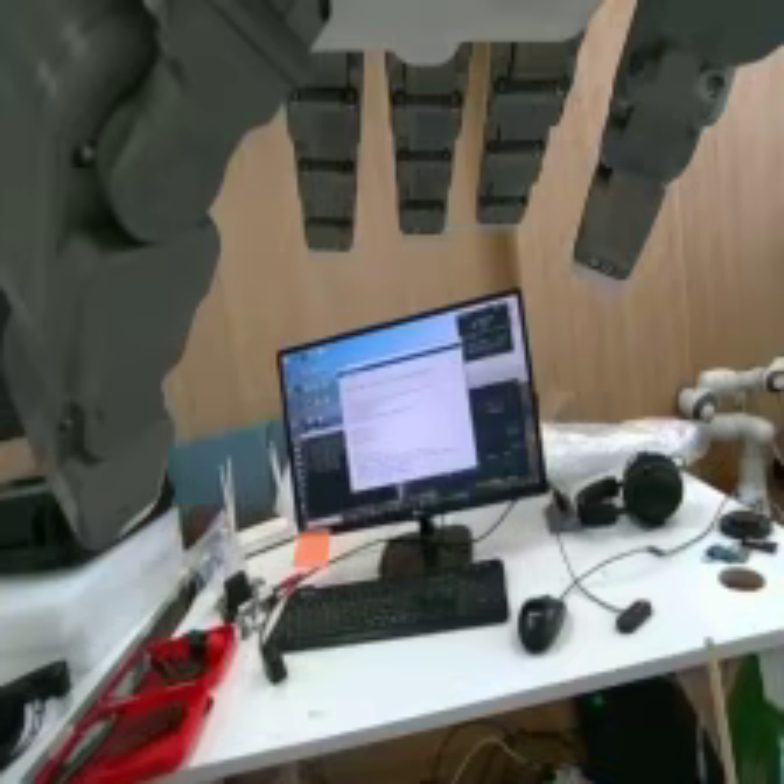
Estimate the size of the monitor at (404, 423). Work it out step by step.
Real size ≈ 52.5 cm
Edge pixels: (290, 439), (532, 406)
Size in the image = √((532 - 290)² + (439 - 406)²) = 244 px
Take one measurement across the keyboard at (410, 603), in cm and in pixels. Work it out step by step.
Real size ≈ 42.9 cm
Edge pixels: (279, 622), (504, 590)
Size in the image = √((504 - 279)² + (622 - 590)²) = 227 px
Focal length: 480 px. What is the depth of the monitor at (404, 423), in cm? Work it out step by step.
Depth = focal length · real size / size in the image = 480 · 52.5 / 244 = 103.3 cm
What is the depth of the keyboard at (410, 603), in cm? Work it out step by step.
Depth = focal length · real size / size in the image = 480 · 42.9 / 227 = 90.7 cm
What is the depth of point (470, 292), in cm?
267.8
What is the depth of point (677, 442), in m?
1.071
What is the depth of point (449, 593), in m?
0.876
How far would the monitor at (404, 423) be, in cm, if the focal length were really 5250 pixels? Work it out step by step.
Depth = focal length · real size / size in the image = 5250 · 52.5 / 244 = 1129.6 cm
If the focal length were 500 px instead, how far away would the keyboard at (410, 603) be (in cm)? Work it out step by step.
Depth = focal length · real size / size in the image = 500 · 42.9 / 227 = 94.5 cm
